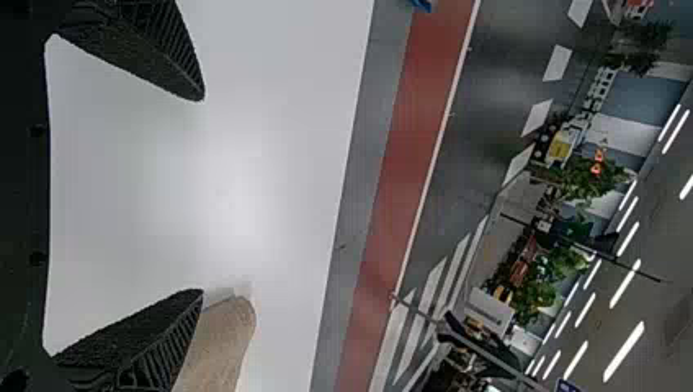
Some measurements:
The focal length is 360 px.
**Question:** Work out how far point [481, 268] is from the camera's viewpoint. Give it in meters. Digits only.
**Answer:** 8.13

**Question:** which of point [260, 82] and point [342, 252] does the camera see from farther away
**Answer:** point [342, 252]

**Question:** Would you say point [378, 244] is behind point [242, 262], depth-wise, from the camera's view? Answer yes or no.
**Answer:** Yes.

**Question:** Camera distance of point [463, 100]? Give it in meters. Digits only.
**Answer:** 3.10

